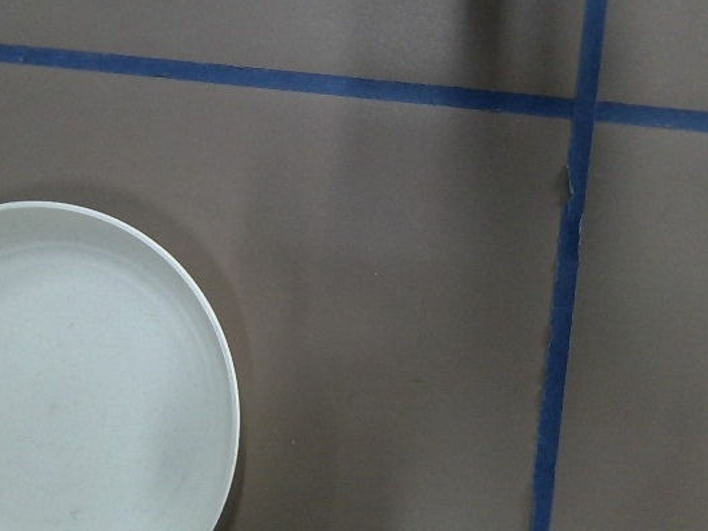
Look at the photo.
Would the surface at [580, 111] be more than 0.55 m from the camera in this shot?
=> Nope
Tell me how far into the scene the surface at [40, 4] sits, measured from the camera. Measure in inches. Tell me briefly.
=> The surface at [40, 4] lies at roughly 12.7 in from the camera.
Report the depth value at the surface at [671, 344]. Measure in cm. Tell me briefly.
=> The surface at [671, 344] sits 29.5 cm from the camera.
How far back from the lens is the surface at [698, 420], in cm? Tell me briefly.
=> Looking through the camera, the surface at [698, 420] is about 29.3 cm away.
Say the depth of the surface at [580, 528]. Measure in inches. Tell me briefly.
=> The distance between the lens and the surface at [580, 528] is 11.6 in.
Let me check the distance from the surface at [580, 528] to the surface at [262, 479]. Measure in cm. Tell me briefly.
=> Measured in 3D, the distance from the surface at [580, 528] to the surface at [262, 479] is 15.3 cm.
